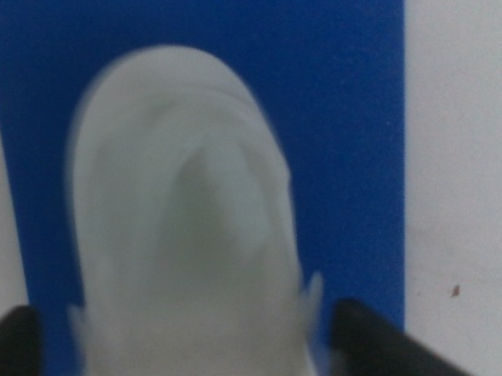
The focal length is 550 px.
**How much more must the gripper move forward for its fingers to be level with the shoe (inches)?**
1.1

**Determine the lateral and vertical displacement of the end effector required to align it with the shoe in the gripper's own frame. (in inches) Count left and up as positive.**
(-0.1, +0.7)

